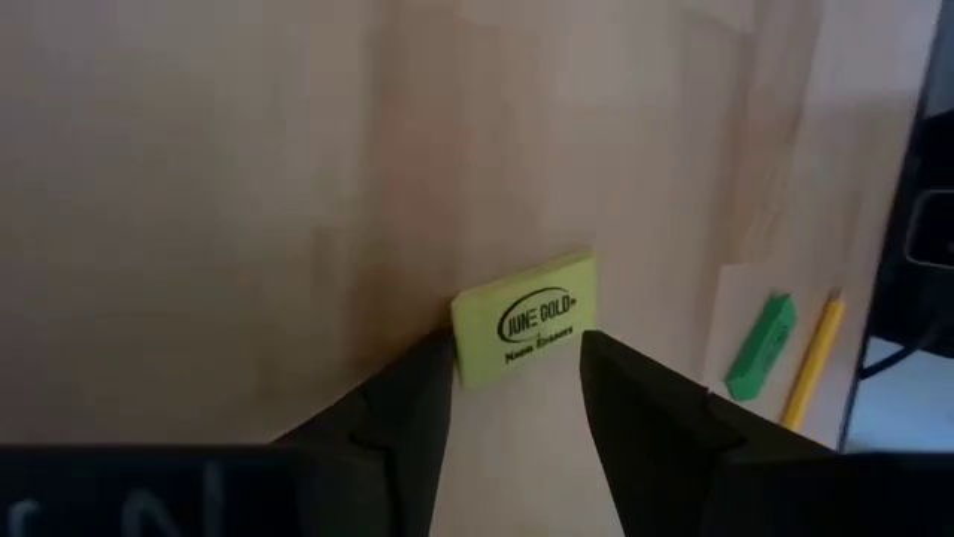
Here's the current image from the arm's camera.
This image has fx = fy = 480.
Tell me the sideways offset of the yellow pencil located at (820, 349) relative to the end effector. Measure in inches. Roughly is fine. 6 in to the right, approximately.
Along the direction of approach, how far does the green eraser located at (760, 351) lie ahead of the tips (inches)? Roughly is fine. Around 3 in forward.
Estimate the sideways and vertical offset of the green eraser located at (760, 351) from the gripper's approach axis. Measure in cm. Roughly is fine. To line the gripper up with the green eraser located at (760, 351) in its own frame, it should move 10 cm to the right and 4 cm down.
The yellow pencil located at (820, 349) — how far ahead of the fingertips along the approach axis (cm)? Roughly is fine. Close to 12 cm.
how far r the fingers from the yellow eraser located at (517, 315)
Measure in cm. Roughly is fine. The gap is 1 cm.
